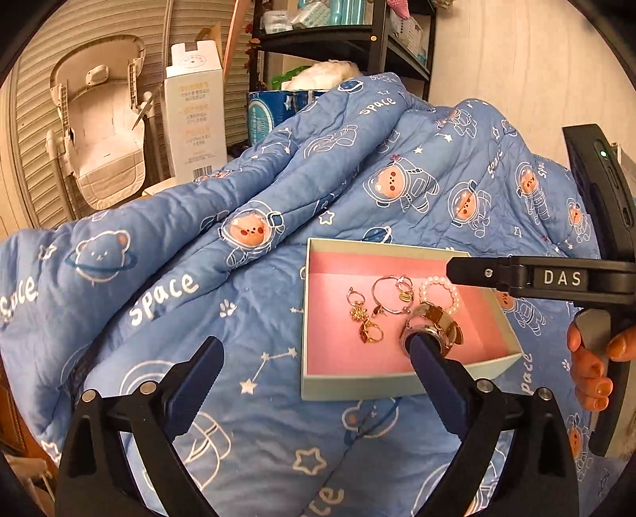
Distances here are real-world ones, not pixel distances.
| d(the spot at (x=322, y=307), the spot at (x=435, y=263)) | 14.7 cm |
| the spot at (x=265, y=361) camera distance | 18.5 cm |
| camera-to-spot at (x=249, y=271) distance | 26.1 cm |
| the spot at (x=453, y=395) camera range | 6.6 cm |
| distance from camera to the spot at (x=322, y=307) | 24.3 cm |
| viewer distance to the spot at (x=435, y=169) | 30.0 cm |
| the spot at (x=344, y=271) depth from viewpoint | 27.8 cm |
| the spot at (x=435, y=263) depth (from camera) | 27.1 cm |
